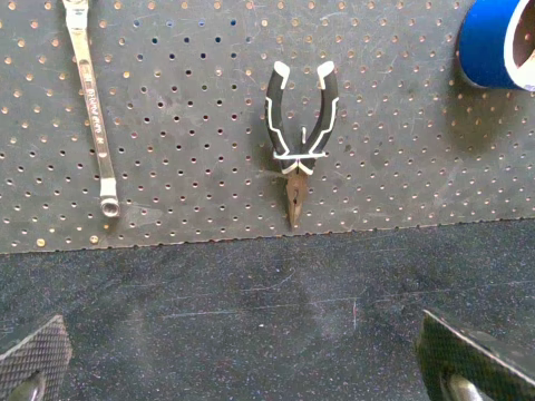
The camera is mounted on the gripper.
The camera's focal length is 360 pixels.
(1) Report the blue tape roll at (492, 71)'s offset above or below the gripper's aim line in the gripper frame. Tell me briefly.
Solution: 3.7 cm up.
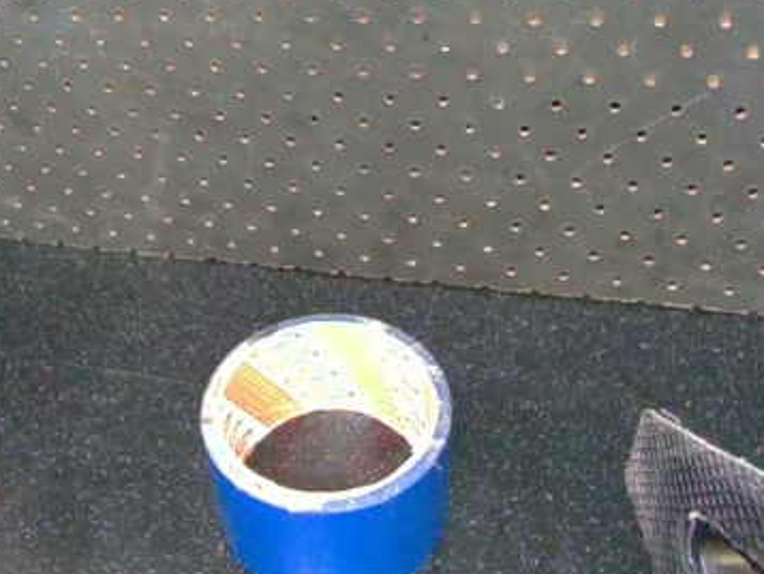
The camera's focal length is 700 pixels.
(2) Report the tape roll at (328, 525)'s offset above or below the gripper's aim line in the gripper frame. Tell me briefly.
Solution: 11.3 cm down.
